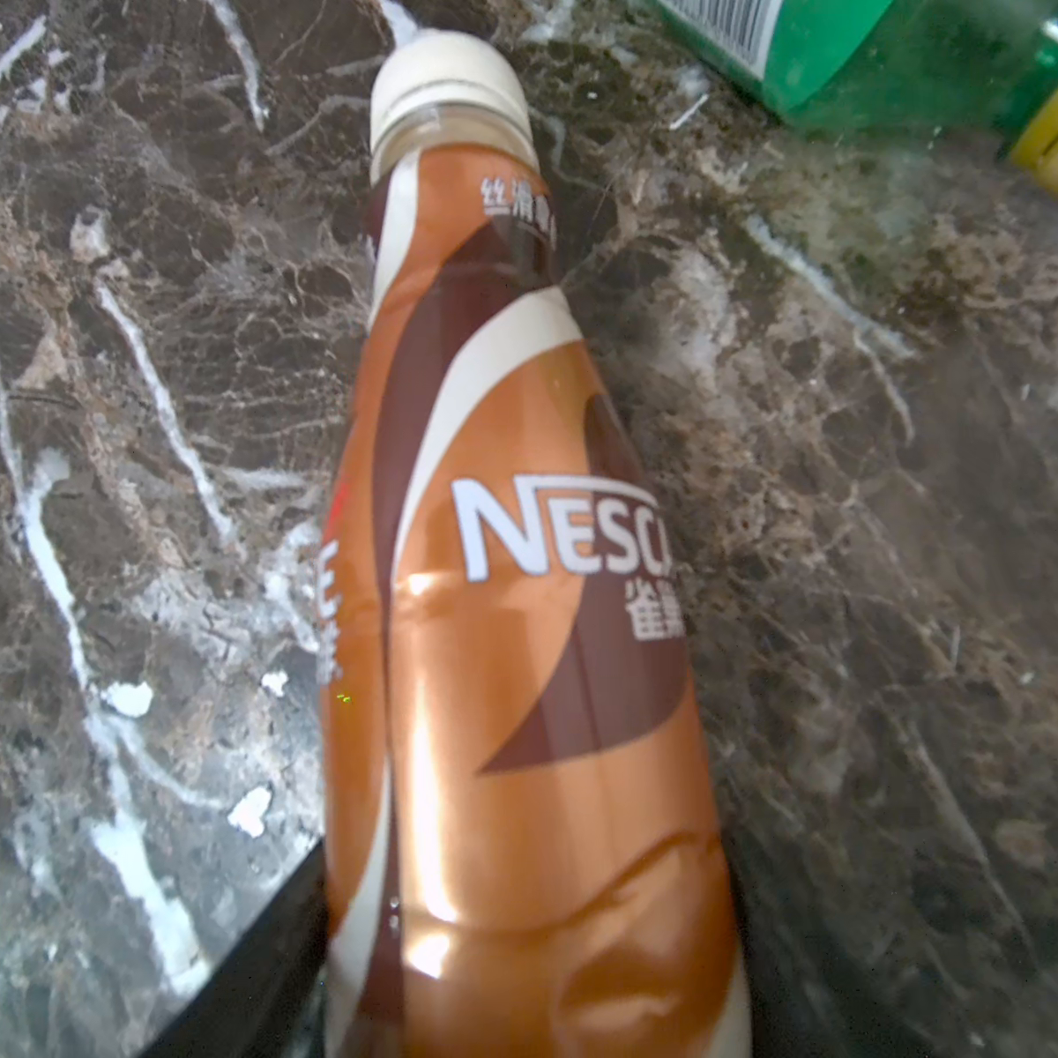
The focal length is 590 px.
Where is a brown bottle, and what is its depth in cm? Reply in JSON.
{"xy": [530, 905], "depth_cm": 5.9}
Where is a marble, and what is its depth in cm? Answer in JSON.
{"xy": [1011, 431], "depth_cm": 12.4}
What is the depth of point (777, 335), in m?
0.134
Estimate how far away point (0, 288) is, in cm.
16.5
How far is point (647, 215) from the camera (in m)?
0.144
